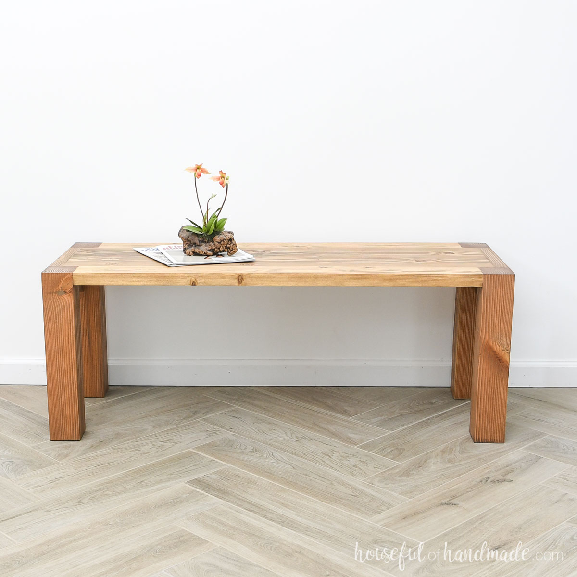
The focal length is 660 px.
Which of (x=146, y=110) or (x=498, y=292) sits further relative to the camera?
(x=146, y=110)

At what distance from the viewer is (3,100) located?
251cm

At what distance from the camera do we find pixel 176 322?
2.69 meters

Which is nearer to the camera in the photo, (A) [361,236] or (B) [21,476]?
(B) [21,476]

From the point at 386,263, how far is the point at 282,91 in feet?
2.64

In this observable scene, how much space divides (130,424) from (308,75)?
1434mm

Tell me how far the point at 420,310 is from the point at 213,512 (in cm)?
126

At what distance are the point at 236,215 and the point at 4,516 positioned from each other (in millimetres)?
1341

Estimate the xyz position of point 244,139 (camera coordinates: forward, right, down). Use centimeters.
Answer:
(254, -17, -57)

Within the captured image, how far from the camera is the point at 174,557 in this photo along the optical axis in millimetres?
1591

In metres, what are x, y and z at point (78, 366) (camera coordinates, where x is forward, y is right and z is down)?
(2.17, -0.69, 0.25)

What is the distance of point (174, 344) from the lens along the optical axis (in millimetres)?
2711

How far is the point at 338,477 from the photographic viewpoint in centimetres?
197

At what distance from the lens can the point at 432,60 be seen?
8.12ft

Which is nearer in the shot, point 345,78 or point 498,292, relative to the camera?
point 498,292

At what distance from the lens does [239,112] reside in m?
2.52

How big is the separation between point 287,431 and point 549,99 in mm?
1572

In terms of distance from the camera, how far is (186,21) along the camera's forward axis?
8.06ft

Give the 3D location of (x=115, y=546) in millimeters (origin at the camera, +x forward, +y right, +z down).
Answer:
(1630, -425, 635)

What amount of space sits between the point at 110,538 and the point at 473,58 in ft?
6.68

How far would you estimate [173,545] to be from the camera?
5.37 ft
